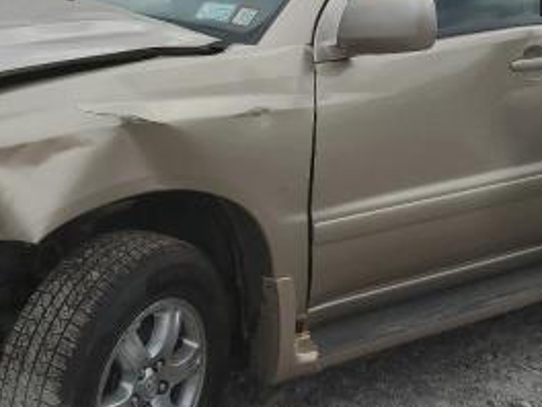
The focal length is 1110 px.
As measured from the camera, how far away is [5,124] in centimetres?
256

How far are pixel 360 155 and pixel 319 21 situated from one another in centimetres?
42

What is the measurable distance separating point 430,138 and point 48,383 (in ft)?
4.80

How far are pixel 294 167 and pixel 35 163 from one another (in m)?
0.83

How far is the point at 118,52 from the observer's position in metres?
2.85

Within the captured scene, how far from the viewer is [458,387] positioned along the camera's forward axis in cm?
396

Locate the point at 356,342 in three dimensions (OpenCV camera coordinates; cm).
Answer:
(26, 43, 343)

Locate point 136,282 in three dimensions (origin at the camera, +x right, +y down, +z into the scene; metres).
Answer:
(-0.34, 0.20, 2.79)

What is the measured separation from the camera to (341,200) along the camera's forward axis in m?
3.30

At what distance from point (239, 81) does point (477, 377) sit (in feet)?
5.39

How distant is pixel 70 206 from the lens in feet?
8.71

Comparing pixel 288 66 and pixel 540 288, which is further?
pixel 540 288

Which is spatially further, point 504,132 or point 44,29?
point 504,132

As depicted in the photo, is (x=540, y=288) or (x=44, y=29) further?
(x=540, y=288)

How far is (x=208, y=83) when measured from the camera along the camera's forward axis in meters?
2.97

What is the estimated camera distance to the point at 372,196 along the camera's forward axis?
338cm

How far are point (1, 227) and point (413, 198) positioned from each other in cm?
144

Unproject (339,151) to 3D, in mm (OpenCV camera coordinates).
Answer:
(201, -154, 3249)

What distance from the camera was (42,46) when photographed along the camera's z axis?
2809mm

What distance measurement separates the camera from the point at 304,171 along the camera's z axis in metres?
3.18

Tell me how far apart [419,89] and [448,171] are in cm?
31
